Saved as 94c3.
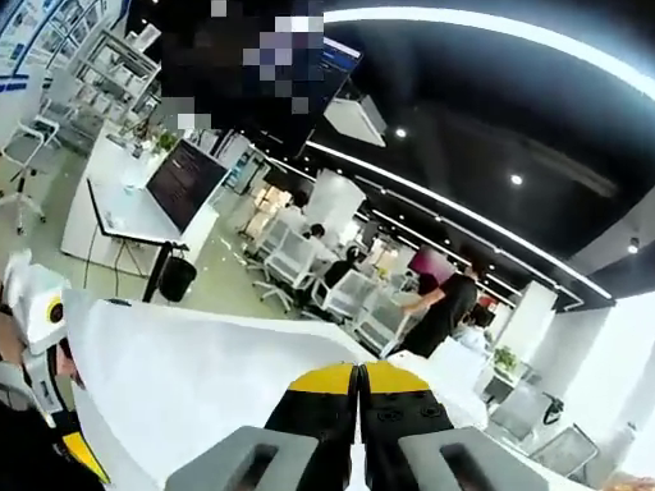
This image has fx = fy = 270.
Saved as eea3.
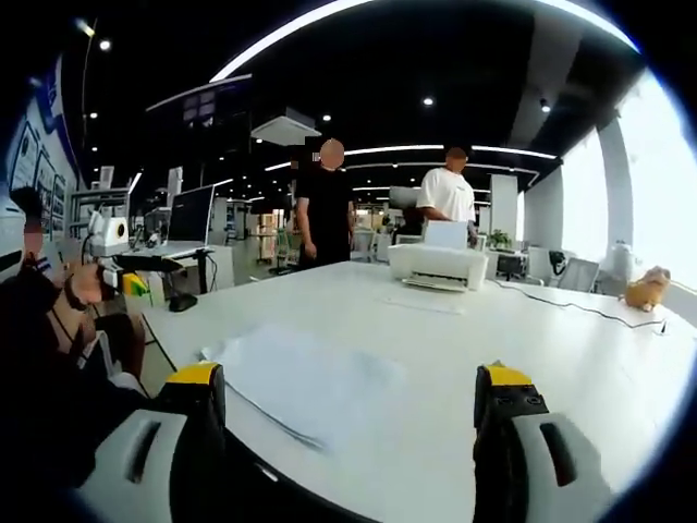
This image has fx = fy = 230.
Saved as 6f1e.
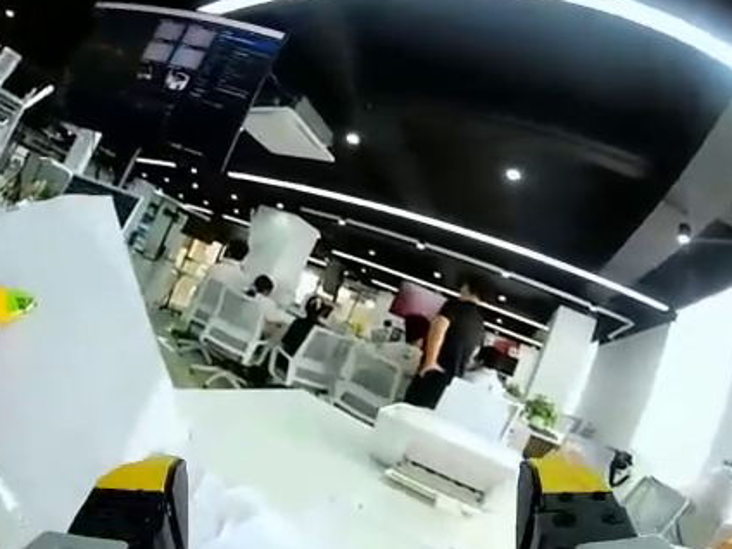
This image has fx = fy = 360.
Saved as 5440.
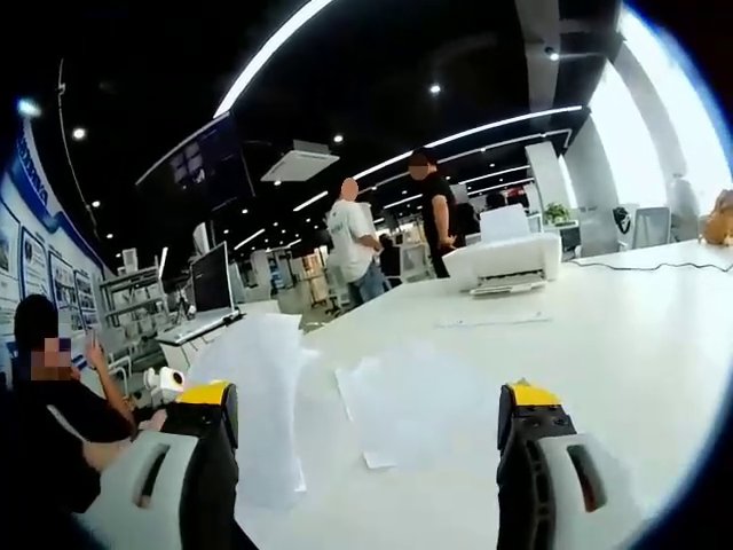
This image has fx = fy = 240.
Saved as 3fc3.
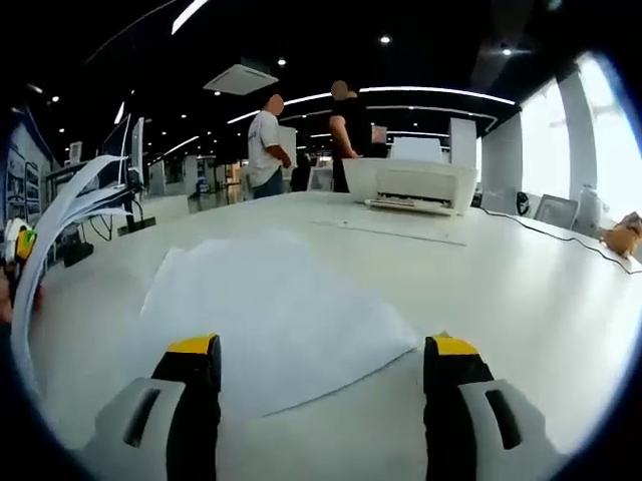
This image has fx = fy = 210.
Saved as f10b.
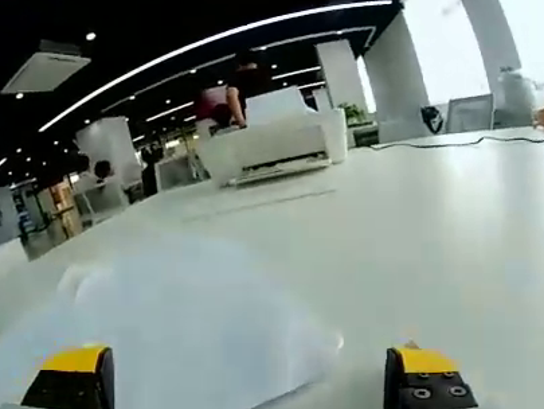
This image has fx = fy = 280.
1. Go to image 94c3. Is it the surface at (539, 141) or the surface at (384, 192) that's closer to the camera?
the surface at (539, 141)
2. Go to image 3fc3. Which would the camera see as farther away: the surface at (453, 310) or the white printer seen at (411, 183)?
the white printer seen at (411, 183)
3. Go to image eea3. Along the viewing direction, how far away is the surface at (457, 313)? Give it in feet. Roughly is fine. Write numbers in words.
two feet
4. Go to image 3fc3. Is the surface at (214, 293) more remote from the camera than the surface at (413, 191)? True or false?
false
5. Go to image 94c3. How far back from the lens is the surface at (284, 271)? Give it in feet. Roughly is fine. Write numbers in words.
ten feet
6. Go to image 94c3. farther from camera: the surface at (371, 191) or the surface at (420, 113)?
the surface at (371, 191)
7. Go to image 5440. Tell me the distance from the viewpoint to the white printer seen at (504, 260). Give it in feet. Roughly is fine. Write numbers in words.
two feet
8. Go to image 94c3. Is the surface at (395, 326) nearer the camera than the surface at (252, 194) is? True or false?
true
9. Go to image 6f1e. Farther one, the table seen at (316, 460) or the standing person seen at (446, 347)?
the standing person
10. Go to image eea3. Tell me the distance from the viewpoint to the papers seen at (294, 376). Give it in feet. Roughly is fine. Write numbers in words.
one foot
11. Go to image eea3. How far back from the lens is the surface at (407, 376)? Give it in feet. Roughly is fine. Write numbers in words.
one foot
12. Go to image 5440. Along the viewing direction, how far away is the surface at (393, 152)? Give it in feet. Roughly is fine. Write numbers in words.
fourteen feet
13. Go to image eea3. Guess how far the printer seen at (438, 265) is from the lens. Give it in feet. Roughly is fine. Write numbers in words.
three feet
